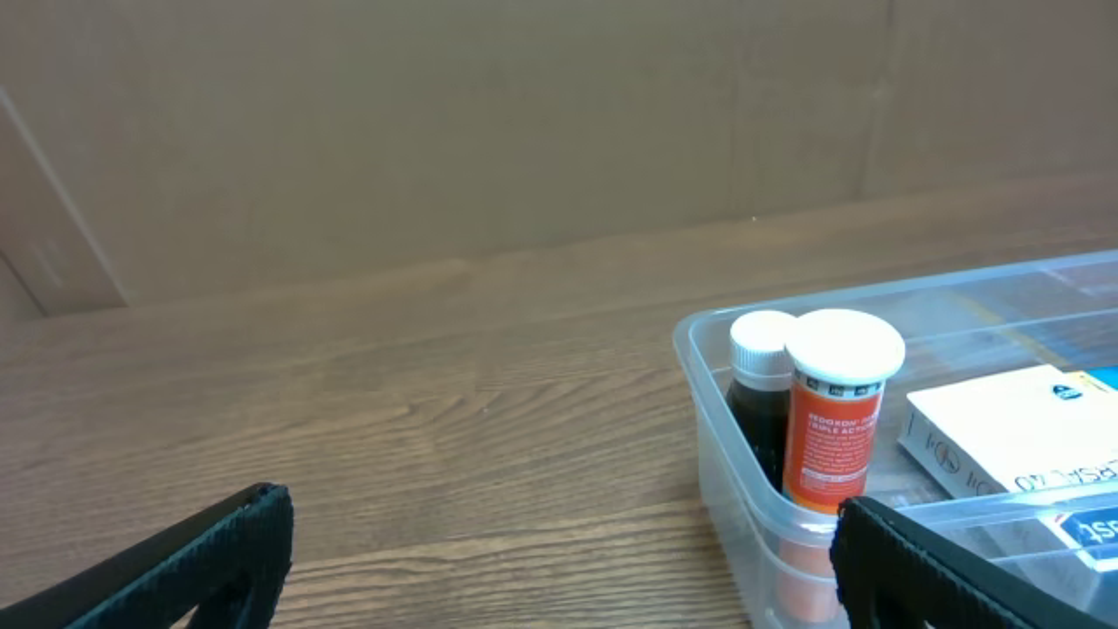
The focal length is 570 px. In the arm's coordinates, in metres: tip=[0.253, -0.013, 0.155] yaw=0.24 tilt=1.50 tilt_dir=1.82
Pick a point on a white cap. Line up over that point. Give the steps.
White cap: at (759, 331)
Going straight down, the gripper lands: below the picture
Error right in the picture ≈ 0.075 m
Error up in the picture ≈ 0.126 m
Picture right, in the arm's axes = (cos(yaw), sin(yaw)) = (cos(0.24), sin(0.24)) = (0.971, 0.238)
Picture up, in the arm's axes = (-sin(yaw), cos(yaw)) = (-0.238, 0.971)
Move = error right × picture right + error up × picture up = 0.075 × (0.971, 0.238) + 0.126 × (-0.238, 0.971) = (0.043, 0.140) m
Goal = tip + move = (0.253, -0.013) + (0.043, 0.140) = (0.296, 0.127) m
Length of the move = √(0.043² + 0.140²) = 0.146 m
Lined up before the move (within 0.02 m)? 0.146 ≥ 0.02, so no
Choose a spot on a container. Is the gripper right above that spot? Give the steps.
Container: at (996, 320)
Going straight down, the gripper lands: below the picture
Error right in the picture ≈ 0.213 m
Error up in the picture ≈ 0.179 m
Picture right, in the arm's axes = (cos(yaw), sin(yaw)) = (cos(0.24), sin(0.24)) = (0.971, 0.238)
Picture up, in the arm's axes = (-sin(yaw), cos(yaw)) = (-0.238, 0.971)
Move = error right × picture right + error up × picture up = 0.213 × (0.971, 0.238) + 0.179 × (-0.238, 0.971) = (0.164, 0.225) m
Goal = tip + move = (0.253, -0.013) + (0.164, 0.225) = (0.417, 0.212) m
Length of the move = √(0.164² + 0.225²) = 0.278 m
Lined up (within 0.02 m)? 0.278 ≥ 0.02, so no
